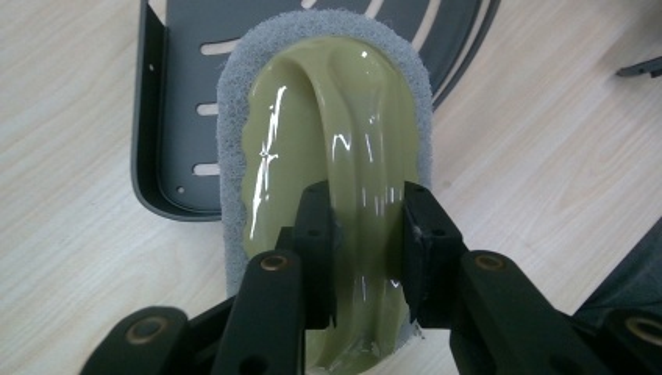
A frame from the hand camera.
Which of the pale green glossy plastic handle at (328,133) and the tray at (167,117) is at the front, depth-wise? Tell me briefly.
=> Pretty sure it's the pale green glossy plastic handle.
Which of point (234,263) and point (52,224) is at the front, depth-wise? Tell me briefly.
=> Pretty sure it's point (234,263).
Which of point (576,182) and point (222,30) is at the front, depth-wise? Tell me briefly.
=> Pretty sure it's point (222,30).
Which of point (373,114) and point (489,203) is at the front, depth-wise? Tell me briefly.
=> Pretty sure it's point (373,114).
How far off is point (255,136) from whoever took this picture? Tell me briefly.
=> Maybe 9.8 centimetres.
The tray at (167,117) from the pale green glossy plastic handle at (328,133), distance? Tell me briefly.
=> Around 17.5 centimetres, point to point.
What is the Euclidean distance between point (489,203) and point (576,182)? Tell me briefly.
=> Around 8.1 centimetres.
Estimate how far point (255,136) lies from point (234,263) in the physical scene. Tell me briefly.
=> 5.4 centimetres
